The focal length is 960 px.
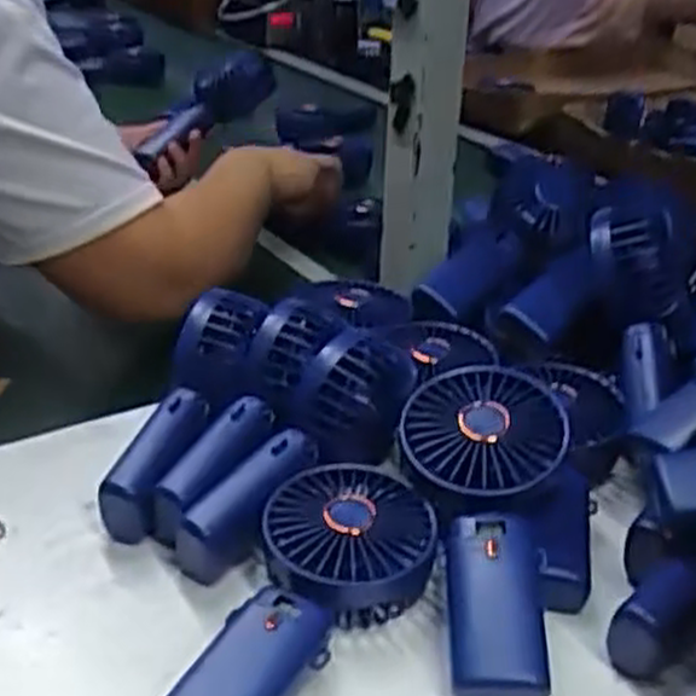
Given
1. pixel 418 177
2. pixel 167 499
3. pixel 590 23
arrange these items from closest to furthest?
1. pixel 167 499
2. pixel 418 177
3. pixel 590 23

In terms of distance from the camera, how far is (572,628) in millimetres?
485

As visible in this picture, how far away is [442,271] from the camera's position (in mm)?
706

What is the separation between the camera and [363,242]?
3.186ft

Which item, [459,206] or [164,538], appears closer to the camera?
[164,538]

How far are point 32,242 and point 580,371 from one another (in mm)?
387

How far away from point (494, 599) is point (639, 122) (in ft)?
3.251

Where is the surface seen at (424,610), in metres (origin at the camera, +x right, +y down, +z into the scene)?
(0.039, 0.133, 0.482)

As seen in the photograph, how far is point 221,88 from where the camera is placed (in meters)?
1.048

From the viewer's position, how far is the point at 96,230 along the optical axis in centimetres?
66.9

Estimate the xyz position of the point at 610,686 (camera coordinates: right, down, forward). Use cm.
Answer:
(12.4, 16.1, 45.4)

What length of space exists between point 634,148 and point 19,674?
1032 mm

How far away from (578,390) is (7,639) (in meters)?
0.356

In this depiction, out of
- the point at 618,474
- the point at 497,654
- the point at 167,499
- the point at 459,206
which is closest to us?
the point at 497,654

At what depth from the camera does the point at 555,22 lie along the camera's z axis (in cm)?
208.0

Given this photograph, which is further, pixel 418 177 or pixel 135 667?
pixel 418 177

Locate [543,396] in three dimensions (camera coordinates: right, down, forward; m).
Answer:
(0.103, 0.026, 0.517)

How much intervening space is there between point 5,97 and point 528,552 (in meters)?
0.444

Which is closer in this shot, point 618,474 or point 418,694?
point 418,694

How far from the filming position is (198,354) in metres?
0.576

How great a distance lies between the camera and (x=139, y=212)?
2.260 ft

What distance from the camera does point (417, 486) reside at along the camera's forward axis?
1.641 ft

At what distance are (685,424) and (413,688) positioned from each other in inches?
7.85
